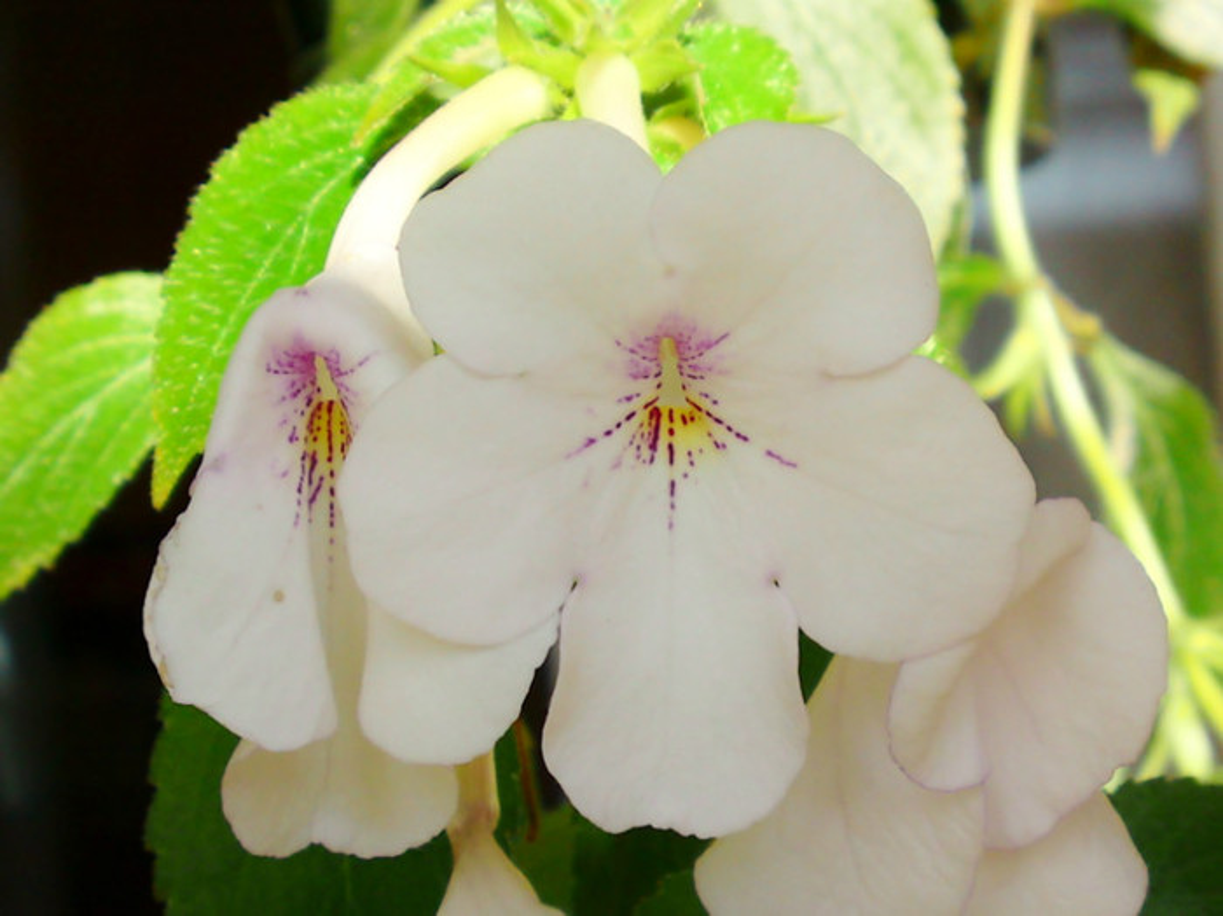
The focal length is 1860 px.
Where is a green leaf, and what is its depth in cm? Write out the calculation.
Position in the image: (248, 252)
Edge pixels: (154, 500), (332, 88)
Apparent size = sqrt((332 - 154)**2 + (500 - 88)**2) = 449 px
Actual size ~ 2.8 cm
Distance from the camera = focal length * actual size / apparent size = 1860 * 2.8 / 449 = 11.6 cm
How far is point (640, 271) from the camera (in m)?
0.09
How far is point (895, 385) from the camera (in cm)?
8.8
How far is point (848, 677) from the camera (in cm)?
9.8
